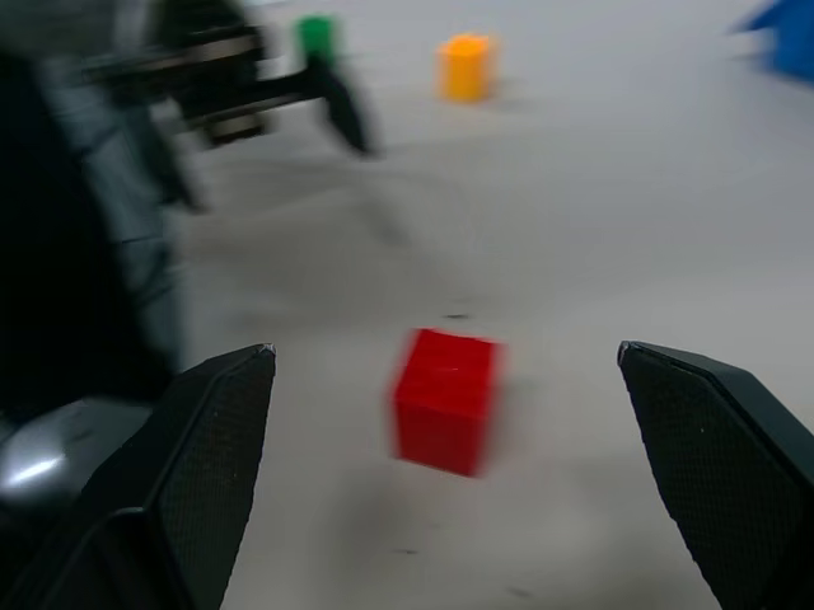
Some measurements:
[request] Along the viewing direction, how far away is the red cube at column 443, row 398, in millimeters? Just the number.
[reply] 147
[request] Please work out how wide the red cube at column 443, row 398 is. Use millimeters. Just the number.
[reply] 29
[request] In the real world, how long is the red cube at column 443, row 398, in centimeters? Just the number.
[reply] 4.2
